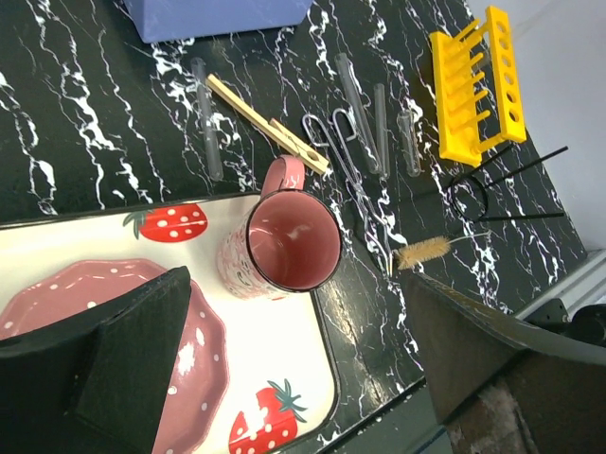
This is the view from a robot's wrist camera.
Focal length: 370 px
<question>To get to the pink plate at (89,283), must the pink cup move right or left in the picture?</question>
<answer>left</answer>
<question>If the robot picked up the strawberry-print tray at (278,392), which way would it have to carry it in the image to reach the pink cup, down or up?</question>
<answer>up</answer>
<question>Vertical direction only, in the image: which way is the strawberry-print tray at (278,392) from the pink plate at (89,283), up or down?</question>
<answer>down</answer>
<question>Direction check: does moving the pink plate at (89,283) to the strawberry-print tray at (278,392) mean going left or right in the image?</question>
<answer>right</answer>
